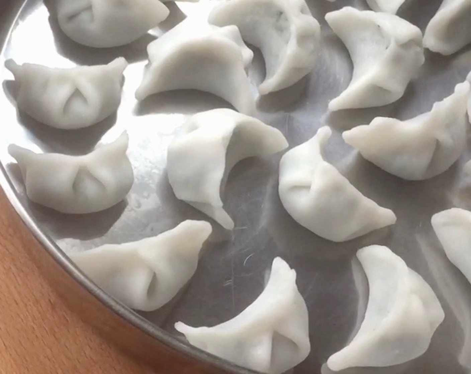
[request] Camera-to-dumpling at pixel [146, 265] range in mm? Just the number.
[reply] 538
